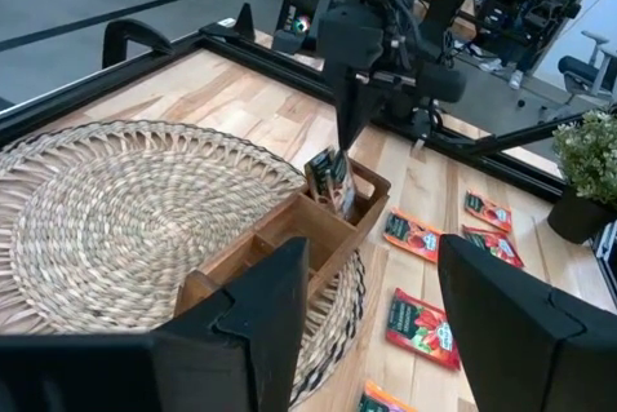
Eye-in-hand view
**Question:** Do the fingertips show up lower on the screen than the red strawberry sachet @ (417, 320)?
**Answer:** No.

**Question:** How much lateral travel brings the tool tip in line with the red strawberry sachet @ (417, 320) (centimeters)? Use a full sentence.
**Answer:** Measured sideways from the fingers, the position of the red strawberry sachet @ (417, 320) is 6.8 centimeters to the right.

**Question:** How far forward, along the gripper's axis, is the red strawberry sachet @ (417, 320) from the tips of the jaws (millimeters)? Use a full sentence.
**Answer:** The remaining forward travel before the fingers are even with the red strawberry sachet @ (417, 320) is 246 millimeters.

